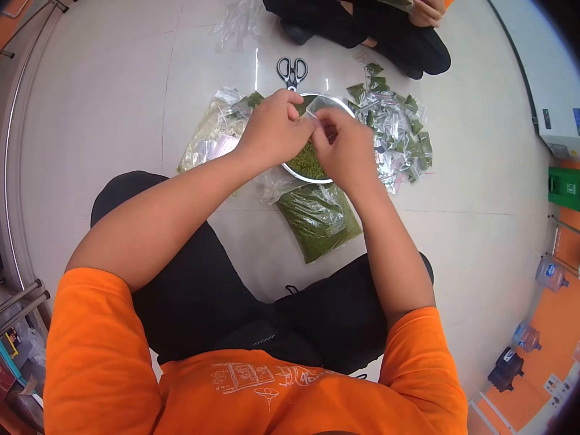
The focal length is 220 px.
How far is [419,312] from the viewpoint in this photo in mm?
278

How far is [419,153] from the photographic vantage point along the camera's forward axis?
0.638 metres

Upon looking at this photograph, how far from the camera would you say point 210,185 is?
0.751ft

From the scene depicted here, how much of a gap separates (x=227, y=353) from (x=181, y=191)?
26.7 cm

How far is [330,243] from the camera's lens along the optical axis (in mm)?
604

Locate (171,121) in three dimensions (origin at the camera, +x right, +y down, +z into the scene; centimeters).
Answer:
(-32.3, -27.0, 51.6)

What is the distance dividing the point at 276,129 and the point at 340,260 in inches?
20.19

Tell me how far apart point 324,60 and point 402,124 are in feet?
0.992

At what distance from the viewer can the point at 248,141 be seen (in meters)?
0.260

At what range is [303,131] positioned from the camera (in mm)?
271

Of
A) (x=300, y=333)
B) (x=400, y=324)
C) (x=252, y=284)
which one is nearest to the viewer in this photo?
(x=400, y=324)

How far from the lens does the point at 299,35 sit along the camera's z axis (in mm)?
478

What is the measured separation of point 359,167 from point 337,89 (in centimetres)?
43.8

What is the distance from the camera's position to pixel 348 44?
1.735 feet

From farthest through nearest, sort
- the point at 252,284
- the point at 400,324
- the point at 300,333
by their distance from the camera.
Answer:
the point at 252,284, the point at 300,333, the point at 400,324

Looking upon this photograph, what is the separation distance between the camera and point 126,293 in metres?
0.178

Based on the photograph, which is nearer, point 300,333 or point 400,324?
point 400,324

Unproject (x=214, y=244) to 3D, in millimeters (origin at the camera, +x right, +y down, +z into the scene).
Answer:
(-123, 44, 353)

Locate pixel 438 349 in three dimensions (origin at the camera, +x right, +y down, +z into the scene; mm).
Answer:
(213, 179, 219)

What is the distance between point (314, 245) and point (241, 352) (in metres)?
0.355

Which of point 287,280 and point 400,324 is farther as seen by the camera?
point 287,280

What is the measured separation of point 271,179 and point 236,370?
0.446 meters
